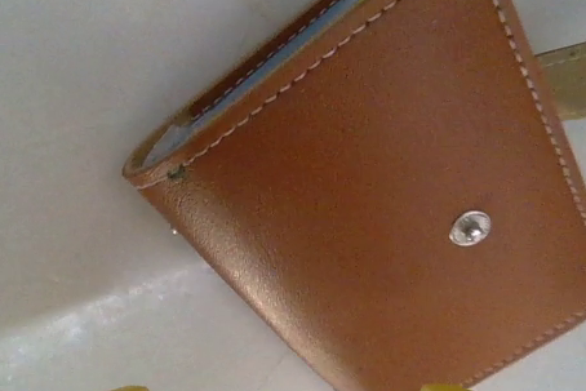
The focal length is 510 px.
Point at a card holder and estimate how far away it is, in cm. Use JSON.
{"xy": [405, 210], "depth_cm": 10.5}
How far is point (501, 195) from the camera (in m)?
0.105
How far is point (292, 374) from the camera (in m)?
0.146
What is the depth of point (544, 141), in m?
0.101
